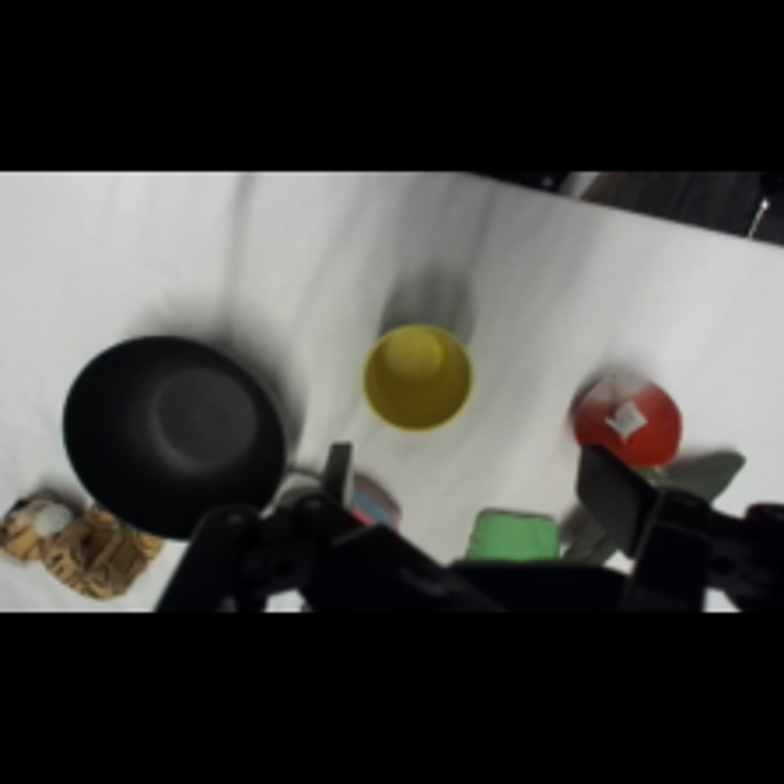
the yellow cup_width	85 millimeters
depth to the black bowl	393 millimeters
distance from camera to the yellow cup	377 millimeters
